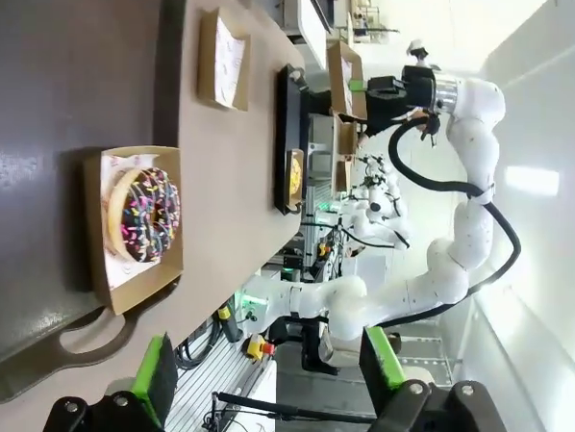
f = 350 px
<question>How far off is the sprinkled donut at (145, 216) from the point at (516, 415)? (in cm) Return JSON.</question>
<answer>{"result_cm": 351.4}</answer>
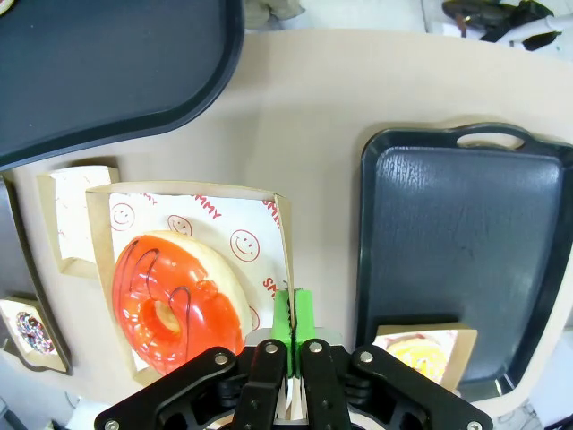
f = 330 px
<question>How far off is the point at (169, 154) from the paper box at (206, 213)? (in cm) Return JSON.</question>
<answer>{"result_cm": 20.7}</answer>
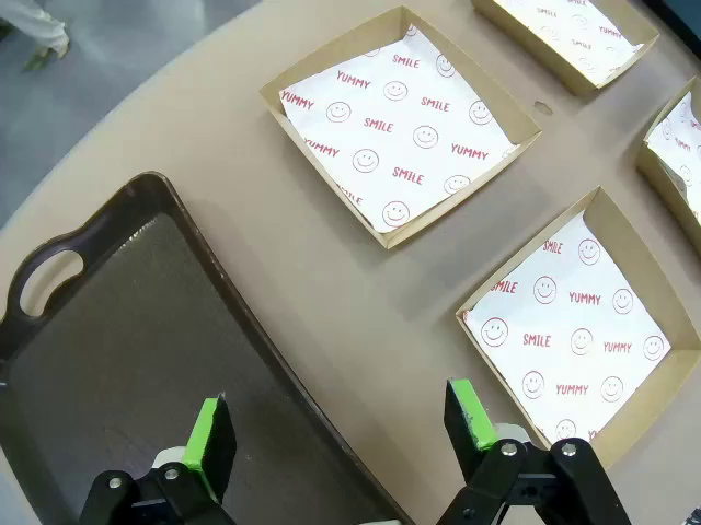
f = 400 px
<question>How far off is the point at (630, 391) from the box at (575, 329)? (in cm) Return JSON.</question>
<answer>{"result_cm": 6.8}</answer>
